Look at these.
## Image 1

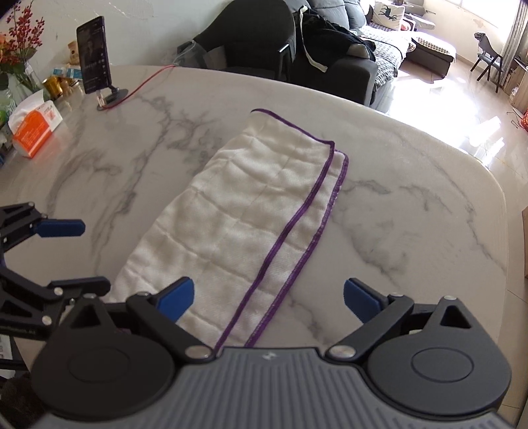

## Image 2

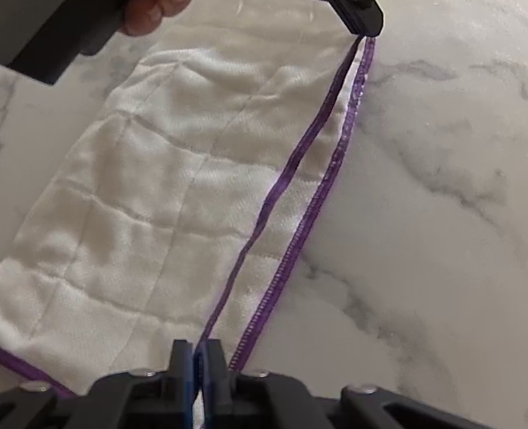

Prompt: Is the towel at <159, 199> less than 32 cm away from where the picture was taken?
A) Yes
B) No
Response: A

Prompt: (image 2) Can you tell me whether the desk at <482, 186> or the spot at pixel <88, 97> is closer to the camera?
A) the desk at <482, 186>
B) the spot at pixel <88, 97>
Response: A

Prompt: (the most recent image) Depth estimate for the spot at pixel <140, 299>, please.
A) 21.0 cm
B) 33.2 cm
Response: A

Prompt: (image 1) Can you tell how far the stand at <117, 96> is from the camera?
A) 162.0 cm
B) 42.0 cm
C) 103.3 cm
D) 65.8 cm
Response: B

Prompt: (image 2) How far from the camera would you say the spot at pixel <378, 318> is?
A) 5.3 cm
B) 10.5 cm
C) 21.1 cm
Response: C

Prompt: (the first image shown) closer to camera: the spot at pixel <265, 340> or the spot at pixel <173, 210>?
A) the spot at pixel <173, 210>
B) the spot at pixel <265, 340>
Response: B

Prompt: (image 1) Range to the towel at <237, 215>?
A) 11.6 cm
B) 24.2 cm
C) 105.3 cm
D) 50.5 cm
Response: B

